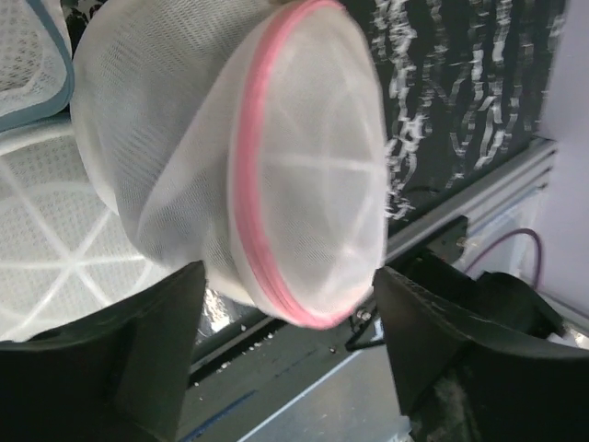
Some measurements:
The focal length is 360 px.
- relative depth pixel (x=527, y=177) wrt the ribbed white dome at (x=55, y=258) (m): 0.321
